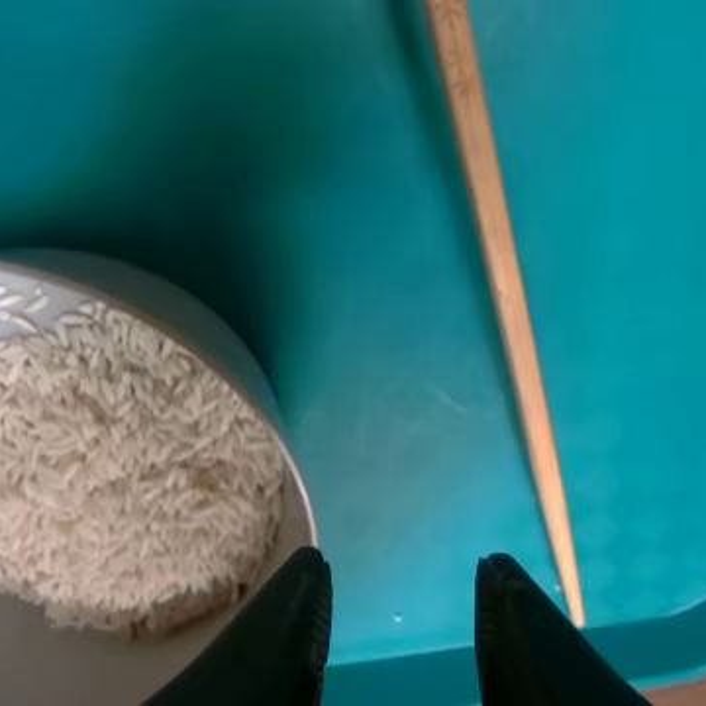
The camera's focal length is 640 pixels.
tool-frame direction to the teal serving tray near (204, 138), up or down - up
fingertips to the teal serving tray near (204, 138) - 101 millimeters
